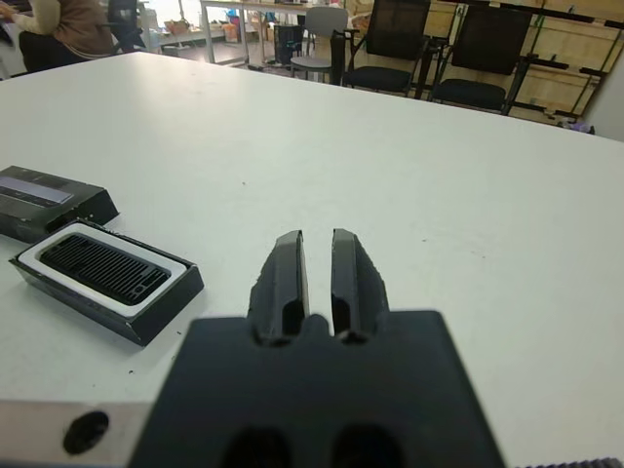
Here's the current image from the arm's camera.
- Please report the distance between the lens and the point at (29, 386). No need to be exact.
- 0.14 m
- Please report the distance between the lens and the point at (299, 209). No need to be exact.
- 0.27 m
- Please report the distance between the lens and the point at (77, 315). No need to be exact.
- 0.17 m
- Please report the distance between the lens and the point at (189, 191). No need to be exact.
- 0.28 m
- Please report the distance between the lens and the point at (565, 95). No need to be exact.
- 2.16 m
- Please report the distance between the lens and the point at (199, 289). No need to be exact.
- 0.19 m
